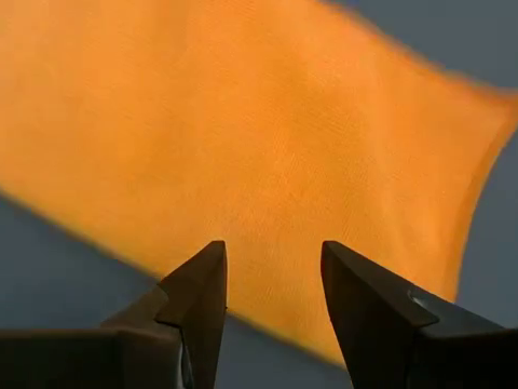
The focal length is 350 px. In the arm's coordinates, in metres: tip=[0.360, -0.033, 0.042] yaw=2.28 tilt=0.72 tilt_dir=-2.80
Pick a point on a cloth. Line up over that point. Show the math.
Cloth: at (185, 123)
Going straight down, the gripper lands at: (234, 273)
Offset right in the picture ≈ -0.026 m
Offset up in the picture ≈ 0.063 m
Picture right, in the arm's axes = (cos(yaw), sin(yaw)) = (cos(2.28), sin(2.28)) = (-0.651, 0.759)
Picture up, in the arm's axes = (-sin(yaw), cos(yaw)) = (-0.759, -0.651)
Move = offset right × picture right + offset up × picture up = -0.026 × (-0.651, 0.759) + 0.063 × (-0.759, -0.651) = (-0.031, -0.061) m
Goal = tip + move = (0.360, -0.033) + (-0.031, -0.061) = (0.329, -0.094) m
Distance to move = √((-0.031)² + (-0.061)²) = 0.068 m
Already lined up (within 0.02 m)? 0.068 ≥ 0.02, so no
